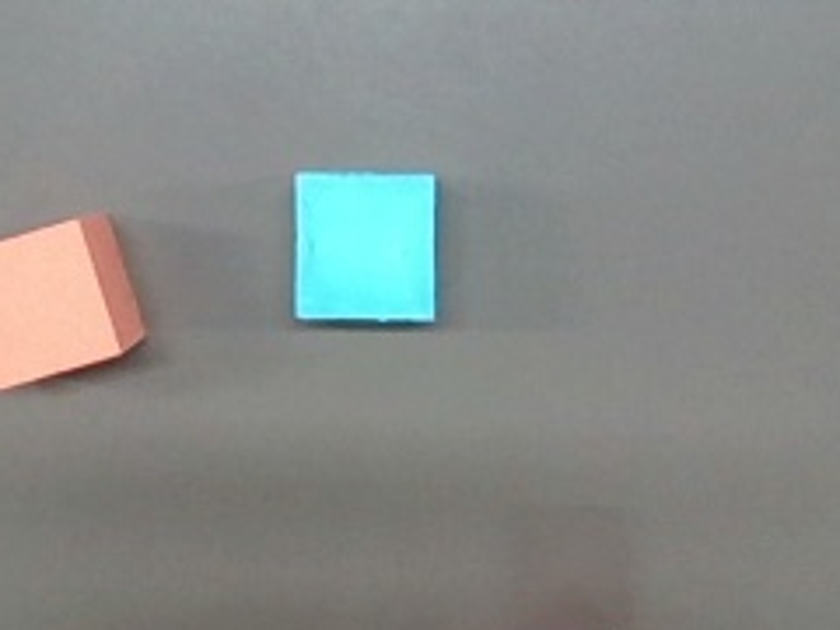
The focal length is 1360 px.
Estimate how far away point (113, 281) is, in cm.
59.6
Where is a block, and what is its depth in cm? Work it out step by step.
Position in the image: (47, 302)
Endpoints: (27, 236), (67, 370)
Size in pixels = sqrt((67 - 27)^2 + (370 - 236)^2) = 140 px
Physical size: about 5.8 cm
Distance from the camera = focal length * physical size / size in pixels = 1360 * 5.8 / 140 = 56.3 cm
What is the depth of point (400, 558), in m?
0.645
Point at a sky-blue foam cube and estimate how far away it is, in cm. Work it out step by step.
Position in the image: (365, 225)
Endpoints: (365, 173), (365, 320)
Size in pixels = 320 - 173 = 147 px
Physical size: about 6.1 cm
Distance from the camera = focal length * physical size / size in pixels = 1360 * 6.1 / 147 = 56.4 cm
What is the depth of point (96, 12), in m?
0.610
